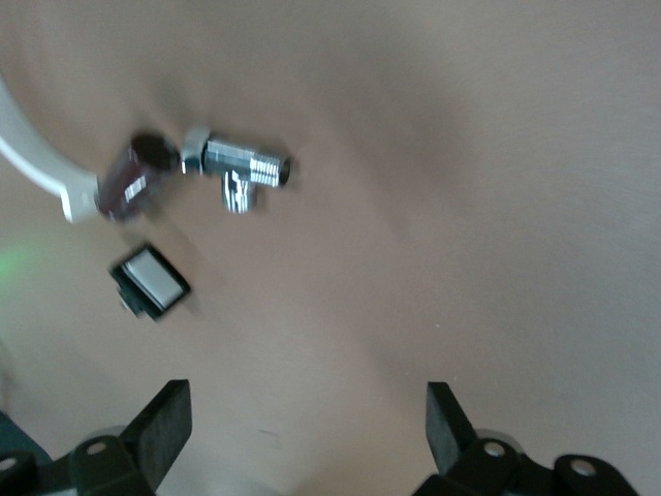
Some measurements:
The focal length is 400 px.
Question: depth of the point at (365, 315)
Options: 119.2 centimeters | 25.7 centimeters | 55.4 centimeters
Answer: 25.7 centimeters

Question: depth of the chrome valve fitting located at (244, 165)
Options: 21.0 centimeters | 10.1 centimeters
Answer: 21.0 centimeters

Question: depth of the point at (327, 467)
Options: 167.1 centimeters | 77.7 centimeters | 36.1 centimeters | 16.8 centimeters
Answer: 36.1 centimeters

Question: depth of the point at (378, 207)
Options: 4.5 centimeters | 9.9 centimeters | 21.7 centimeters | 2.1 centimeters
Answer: 21.7 centimeters

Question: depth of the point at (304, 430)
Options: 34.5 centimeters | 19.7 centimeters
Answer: 34.5 centimeters

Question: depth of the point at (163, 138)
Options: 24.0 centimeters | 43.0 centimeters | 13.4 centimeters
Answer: 24.0 centimeters

